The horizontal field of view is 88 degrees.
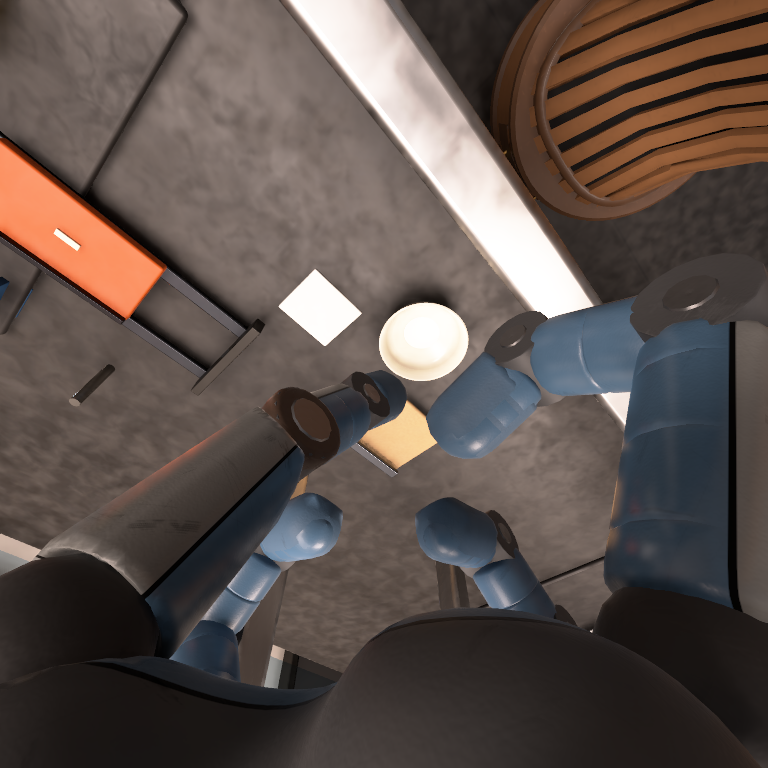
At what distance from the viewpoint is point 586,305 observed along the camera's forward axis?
0.571 m

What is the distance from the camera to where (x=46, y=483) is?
890 millimetres

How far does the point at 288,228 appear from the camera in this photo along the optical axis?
0.571 metres

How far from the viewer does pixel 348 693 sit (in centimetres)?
3.1

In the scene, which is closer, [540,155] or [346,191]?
[346,191]

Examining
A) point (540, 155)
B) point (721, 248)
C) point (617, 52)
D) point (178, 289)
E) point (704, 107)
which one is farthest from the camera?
point (721, 248)

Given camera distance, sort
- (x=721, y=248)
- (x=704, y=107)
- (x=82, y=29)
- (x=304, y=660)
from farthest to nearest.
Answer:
1. (x=304, y=660)
2. (x=721, y=248)
3. (x=704, y=107)
4. (x=82, y=29)

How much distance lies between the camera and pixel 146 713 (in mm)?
40

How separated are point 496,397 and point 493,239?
46.9 cm

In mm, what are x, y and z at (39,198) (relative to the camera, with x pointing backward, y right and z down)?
(-511, -442, -238)

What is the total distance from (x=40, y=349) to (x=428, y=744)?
0.897 metres

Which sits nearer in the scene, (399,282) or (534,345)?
(534,345)

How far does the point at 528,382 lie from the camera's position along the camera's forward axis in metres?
0.105

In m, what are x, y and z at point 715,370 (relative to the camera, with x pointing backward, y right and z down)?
(-0.062, 0.052, -0.002)

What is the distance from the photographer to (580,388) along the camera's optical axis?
0.317 feet

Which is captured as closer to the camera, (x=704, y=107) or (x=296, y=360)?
(x=296, y=360)

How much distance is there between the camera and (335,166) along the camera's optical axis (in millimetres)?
525

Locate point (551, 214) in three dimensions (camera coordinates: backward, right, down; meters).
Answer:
(-1.430, 0.601, -0.608)

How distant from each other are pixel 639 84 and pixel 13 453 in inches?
60.60

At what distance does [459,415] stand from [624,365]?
0.132 ft

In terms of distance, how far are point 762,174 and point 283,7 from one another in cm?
169.3

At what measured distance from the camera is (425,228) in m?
0.569

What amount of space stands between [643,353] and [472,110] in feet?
1.567
